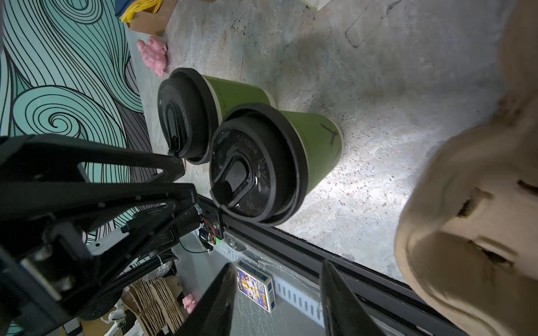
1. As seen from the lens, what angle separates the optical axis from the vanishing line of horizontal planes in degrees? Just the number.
45
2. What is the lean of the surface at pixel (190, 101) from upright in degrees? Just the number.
24
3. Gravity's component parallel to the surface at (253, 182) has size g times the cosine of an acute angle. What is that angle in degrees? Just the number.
85
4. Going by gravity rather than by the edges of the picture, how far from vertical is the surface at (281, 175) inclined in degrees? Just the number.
17
